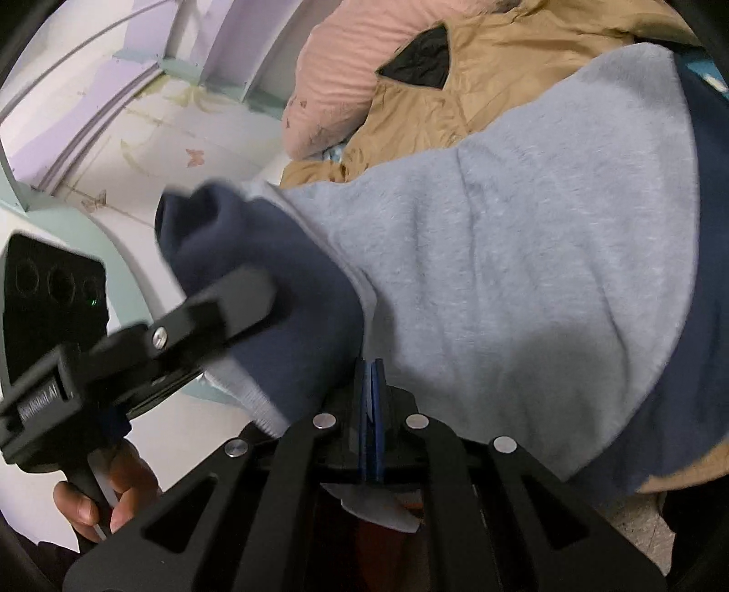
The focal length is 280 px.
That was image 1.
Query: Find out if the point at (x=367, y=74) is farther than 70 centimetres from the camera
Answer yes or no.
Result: No.
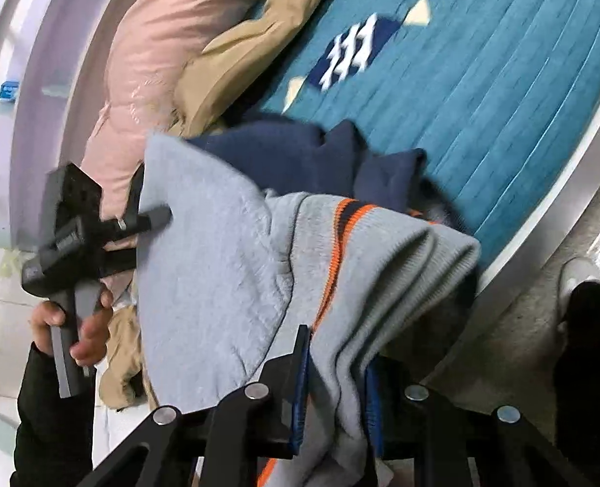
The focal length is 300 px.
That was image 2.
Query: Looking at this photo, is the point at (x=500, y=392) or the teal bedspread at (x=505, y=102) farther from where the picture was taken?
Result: The point at (x=500, y=392).
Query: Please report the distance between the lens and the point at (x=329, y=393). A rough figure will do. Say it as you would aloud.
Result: Nine centimetres.
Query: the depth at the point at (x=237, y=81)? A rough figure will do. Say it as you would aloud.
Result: Twenty-seven centimetres.
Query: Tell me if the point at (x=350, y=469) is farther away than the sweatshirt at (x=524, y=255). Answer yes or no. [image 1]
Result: No.
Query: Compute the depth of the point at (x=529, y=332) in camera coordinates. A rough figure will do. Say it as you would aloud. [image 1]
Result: Eleven centimetres.
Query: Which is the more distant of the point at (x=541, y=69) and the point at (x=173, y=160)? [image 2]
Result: The point at (x=173, y=160).
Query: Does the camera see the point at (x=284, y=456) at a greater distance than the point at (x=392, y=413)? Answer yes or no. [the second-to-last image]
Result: No.
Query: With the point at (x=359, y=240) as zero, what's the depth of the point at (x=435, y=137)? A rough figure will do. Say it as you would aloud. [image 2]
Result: Four centimetres.
